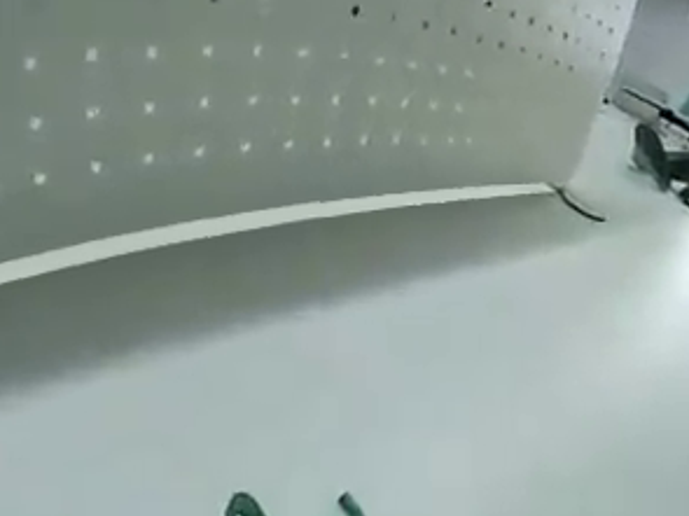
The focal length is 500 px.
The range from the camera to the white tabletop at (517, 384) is 21.4 centimetres.
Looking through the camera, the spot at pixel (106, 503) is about 12.5 centimetres away.
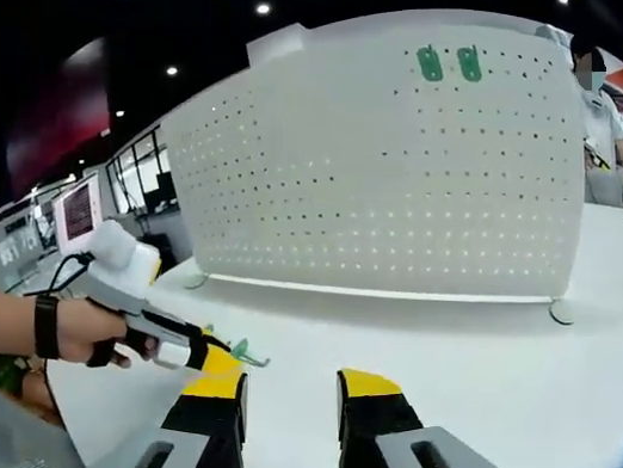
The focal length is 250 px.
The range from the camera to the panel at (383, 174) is 30.8 centimetres.
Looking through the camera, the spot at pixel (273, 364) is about 26.5 centimetres away.
